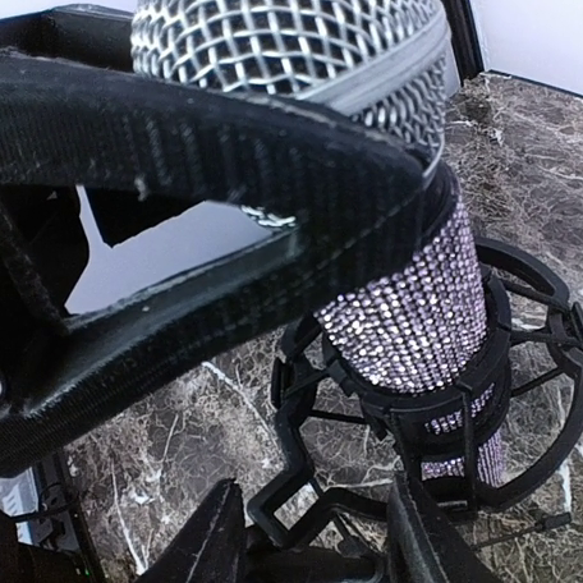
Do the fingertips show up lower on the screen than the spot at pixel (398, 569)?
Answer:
no
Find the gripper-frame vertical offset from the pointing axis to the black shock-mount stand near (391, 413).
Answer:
0.013 m up
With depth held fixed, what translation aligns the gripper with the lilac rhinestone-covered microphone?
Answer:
0.004 m right, then 0.092 m up
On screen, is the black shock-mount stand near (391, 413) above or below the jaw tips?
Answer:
above
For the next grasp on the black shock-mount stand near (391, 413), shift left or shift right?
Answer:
right
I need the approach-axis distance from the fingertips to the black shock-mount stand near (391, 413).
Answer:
0.016 m
